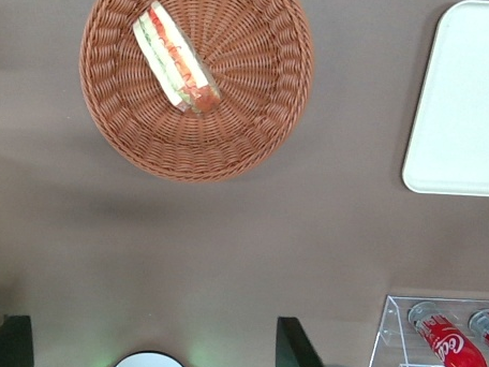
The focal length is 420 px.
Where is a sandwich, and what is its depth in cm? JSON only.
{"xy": [177, 58], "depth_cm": 47.0}
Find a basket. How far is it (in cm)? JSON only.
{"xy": [266, 88], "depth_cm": 56.9}
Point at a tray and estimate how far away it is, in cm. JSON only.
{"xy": [475, 100], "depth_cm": 58.2}
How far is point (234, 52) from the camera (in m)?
0.553
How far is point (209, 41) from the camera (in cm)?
55.0
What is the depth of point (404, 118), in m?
0.594
